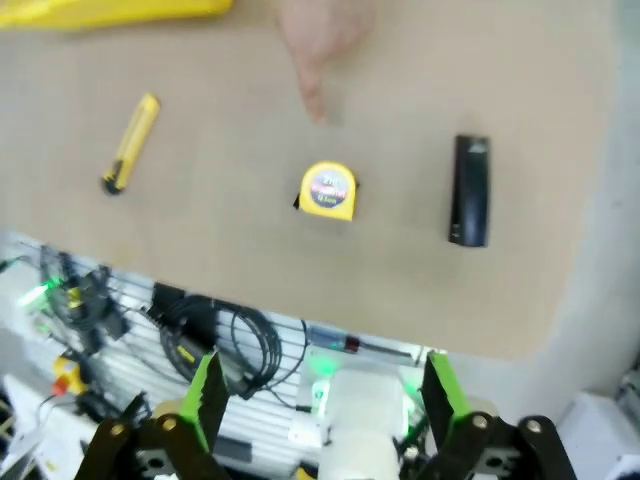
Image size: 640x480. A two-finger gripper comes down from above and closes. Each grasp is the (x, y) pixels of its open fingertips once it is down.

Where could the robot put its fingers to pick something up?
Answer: [[305, 162], [356, 223]]

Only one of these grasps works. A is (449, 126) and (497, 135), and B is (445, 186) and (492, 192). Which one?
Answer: B

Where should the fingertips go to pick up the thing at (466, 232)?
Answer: [[437, 194], [499, 190]]

